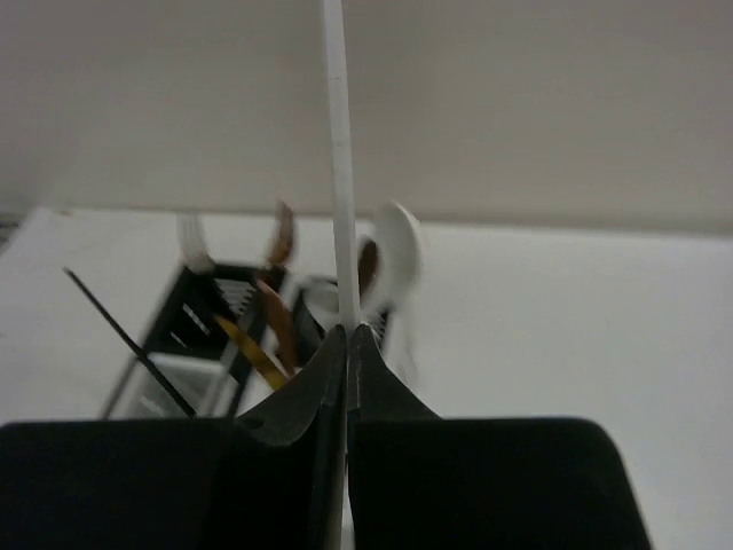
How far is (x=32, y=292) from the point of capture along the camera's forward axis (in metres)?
0.596

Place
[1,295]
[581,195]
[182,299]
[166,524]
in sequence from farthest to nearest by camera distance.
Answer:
[1,295] > [581,195] > [182,299] > [166,524]

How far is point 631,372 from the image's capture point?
44.0cm

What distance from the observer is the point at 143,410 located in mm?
365

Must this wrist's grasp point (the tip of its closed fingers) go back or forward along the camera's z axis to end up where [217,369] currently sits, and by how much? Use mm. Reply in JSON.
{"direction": "forward", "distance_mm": 203}

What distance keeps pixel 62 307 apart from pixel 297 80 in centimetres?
41.8

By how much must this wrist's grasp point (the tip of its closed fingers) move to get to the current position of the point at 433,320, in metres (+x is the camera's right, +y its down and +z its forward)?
(0.077, 0.027, 0.351)

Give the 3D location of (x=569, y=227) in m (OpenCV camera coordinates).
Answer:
(0.251, -0.063, 0.562)

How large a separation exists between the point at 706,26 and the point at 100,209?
75.0 centimetres

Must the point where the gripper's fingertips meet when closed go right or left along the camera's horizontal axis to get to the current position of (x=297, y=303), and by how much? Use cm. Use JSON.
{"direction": "left", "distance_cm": 5.5}

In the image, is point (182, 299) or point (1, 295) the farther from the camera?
point (1, 295)

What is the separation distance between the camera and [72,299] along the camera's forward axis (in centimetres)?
58.1

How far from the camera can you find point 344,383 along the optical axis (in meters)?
0.097

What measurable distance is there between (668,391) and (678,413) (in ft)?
0.069

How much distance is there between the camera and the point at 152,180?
608mm

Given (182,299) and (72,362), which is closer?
(182,299)

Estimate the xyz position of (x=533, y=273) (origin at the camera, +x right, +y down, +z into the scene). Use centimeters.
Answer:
(18.9, -0.6, 51.9)

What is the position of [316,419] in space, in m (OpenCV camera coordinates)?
(-0.009, 0.024, 0.075)

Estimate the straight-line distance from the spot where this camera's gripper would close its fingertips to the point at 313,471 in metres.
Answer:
0.096

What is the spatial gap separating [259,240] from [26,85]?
1.005 feet

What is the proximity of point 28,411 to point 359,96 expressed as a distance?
0.497 m

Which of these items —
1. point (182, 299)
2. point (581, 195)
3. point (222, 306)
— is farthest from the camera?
point (581, 195)

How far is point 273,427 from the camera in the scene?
0.071 meters

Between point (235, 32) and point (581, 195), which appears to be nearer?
point (235, 32)

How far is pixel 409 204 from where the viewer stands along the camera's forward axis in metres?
0.574

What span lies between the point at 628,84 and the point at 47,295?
2.335 feet

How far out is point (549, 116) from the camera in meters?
0.441
